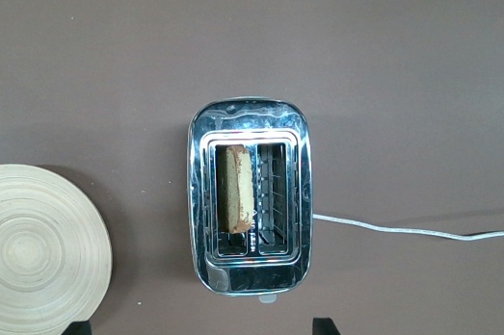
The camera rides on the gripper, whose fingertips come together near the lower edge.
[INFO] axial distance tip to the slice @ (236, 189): 27.1 centimetres.
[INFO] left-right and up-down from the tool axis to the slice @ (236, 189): Right: 2.3 centimetres, up: 3.0 centimetres.
